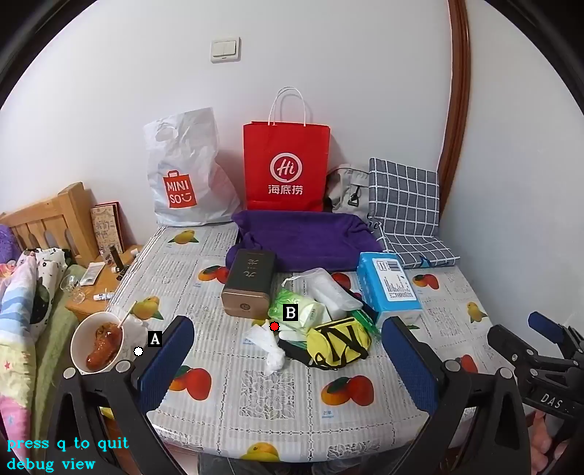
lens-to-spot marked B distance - 14.8 in.
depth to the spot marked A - 11.5 in.
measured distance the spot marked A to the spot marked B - 9.7 in.
